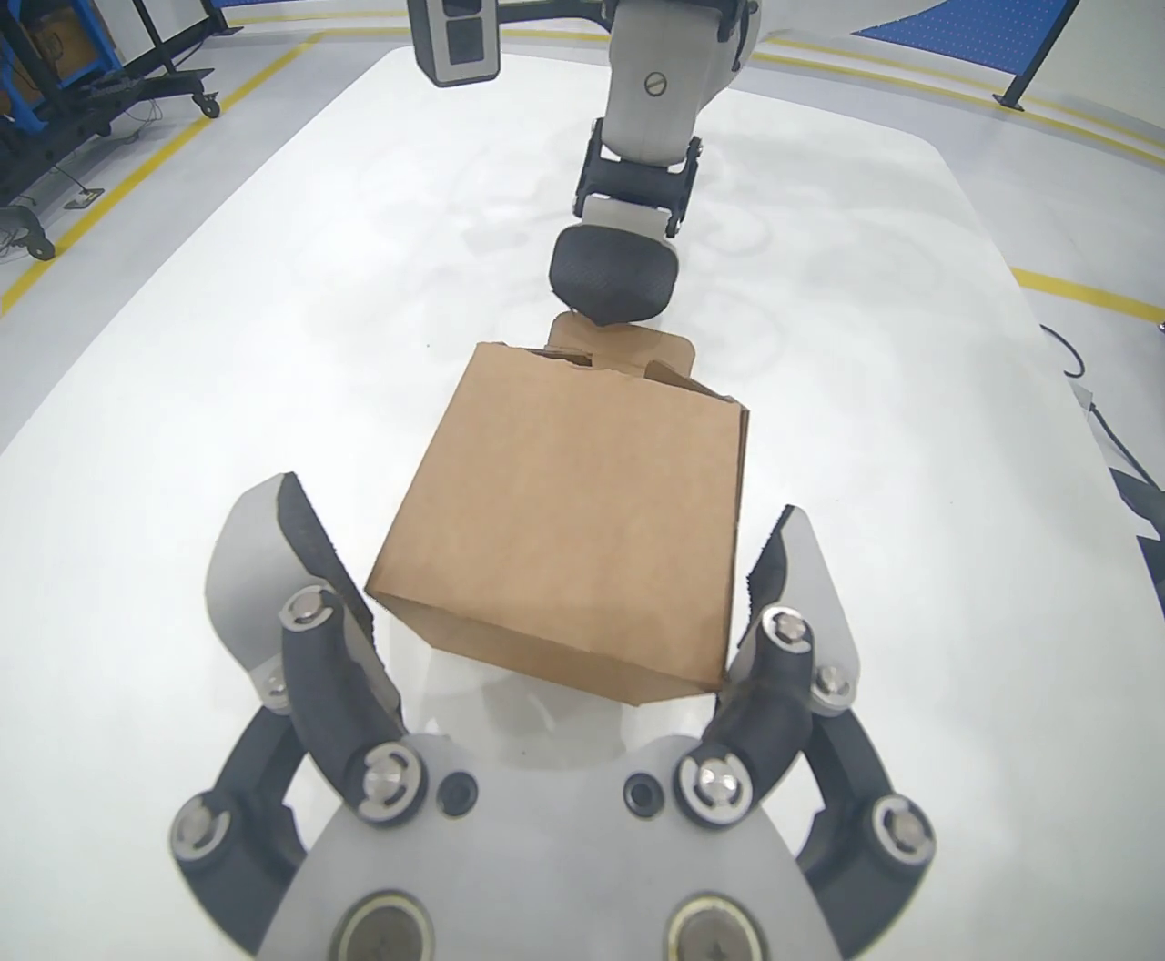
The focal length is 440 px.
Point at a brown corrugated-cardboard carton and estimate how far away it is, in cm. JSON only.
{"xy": [560, 539], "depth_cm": 10.0}
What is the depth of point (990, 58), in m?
1.806
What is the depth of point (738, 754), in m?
0.063
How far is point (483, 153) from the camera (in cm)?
33.9
